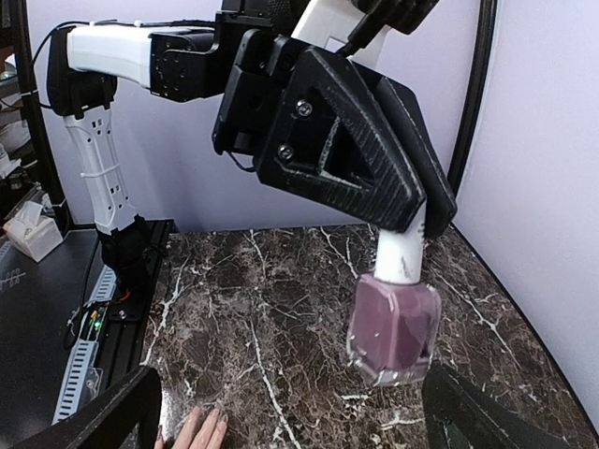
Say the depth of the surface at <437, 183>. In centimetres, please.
10.3 cm, roughly.
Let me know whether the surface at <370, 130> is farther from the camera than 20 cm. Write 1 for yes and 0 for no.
0
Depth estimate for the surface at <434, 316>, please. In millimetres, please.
Depth: 95 mm.
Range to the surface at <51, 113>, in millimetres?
Its depth is about 548 mm.
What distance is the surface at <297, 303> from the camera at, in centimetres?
Somewhere near 55.2 cm.
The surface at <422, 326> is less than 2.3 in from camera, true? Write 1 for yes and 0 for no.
0
